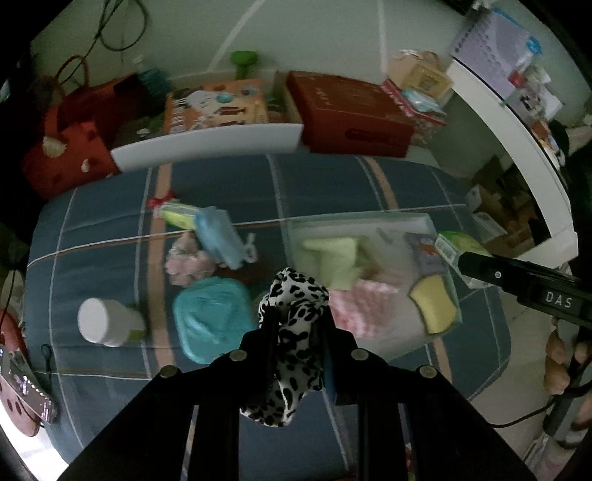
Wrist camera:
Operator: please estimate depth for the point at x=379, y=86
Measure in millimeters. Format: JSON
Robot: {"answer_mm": 603}
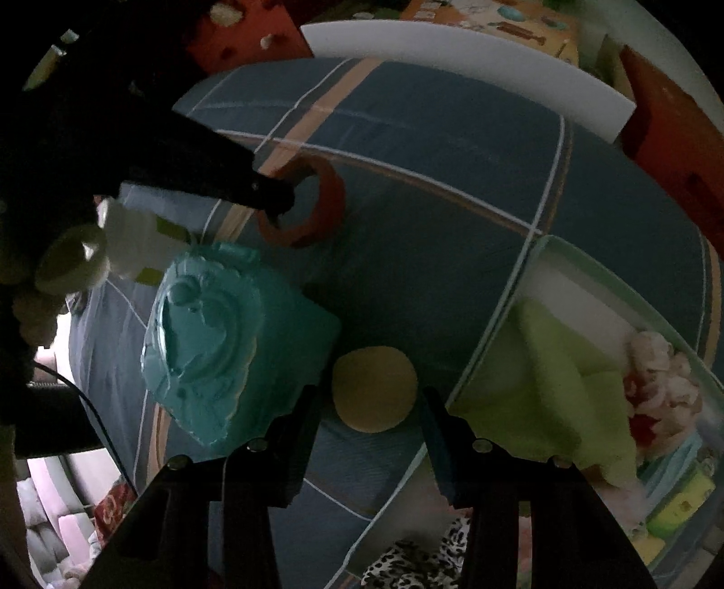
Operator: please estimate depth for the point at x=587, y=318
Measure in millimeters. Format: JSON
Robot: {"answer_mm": 134}
